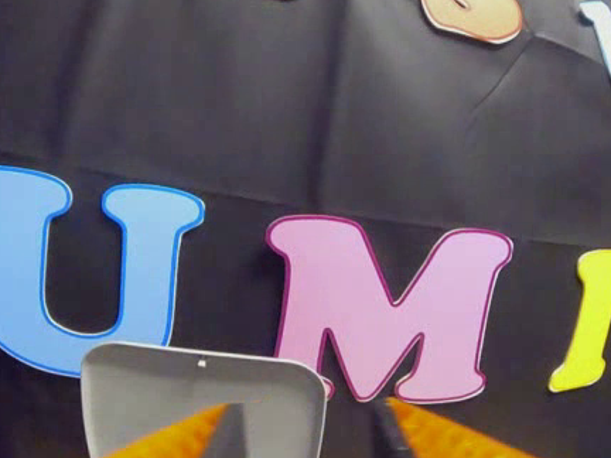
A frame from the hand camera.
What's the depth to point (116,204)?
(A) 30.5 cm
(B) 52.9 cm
B
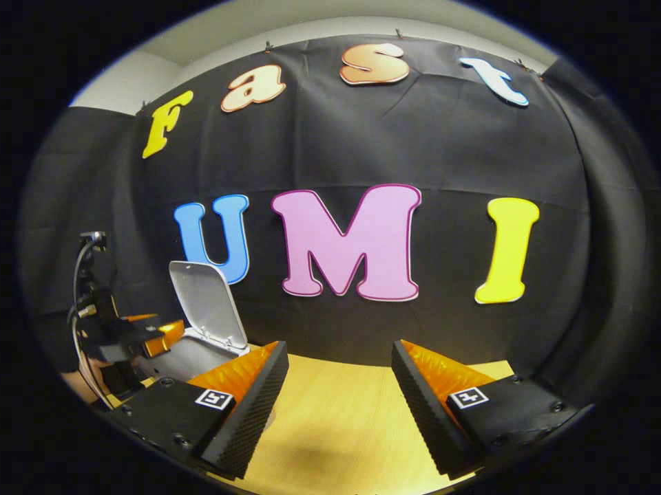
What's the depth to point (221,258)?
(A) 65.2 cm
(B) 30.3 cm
A
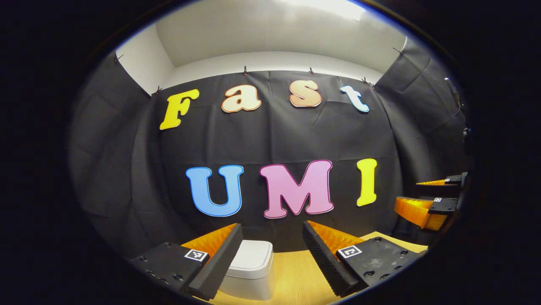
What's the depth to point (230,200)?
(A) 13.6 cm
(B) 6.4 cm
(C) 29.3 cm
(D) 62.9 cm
D
